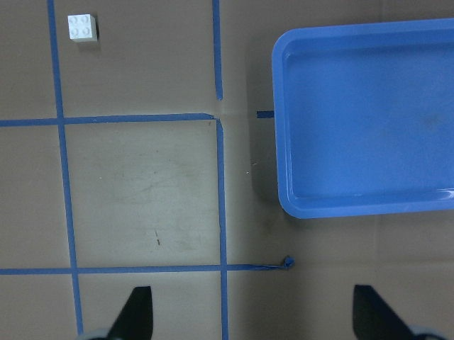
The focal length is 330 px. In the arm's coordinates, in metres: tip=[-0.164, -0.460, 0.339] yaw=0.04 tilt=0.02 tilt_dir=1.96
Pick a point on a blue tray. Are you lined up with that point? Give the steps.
Blue tray: pixel (364, 91)
Going straight down, the gripper lands at: (240, 187)
Gap right in the picture ≈ 0.186 m
Gap up in the picture ≈ 0.141 m
Picture right, in the arm's axes = (cos(yaw), sin(yaw)) = (cos(0.04), sin(0.04)) = (0.999, 0.040)
Picture up, in the arm's axes = (-sin(yaw), cos(yaw)) = (-0.040, 0.999)
Move = gap right × picture right + gap up × picture up = 0.186 × (0.999, 0.040) + 0.141 × (-0.040, 0.999) = (0.180, 0.148) m
Goal = tip + move = (-0.164, -0.460) + (0.180, 0.148) = (0.016, -0.312) m
Distance to move = √(0.180² + 0.148²) = 0.233 m
Lined up (within 0.02 m)? 0.233 ≥ 0.02, so no
